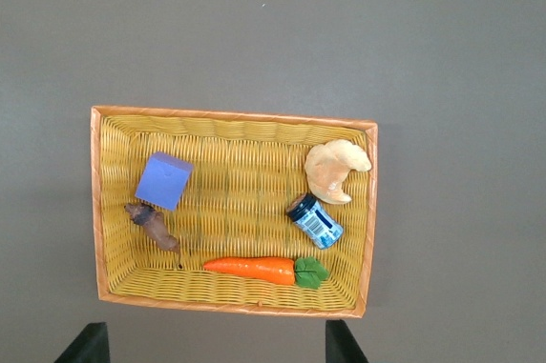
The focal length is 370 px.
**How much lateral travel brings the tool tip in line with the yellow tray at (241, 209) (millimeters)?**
right by 12 mm

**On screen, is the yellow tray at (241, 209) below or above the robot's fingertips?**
above

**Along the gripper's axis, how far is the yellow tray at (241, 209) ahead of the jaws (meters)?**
approximately 0.416 m

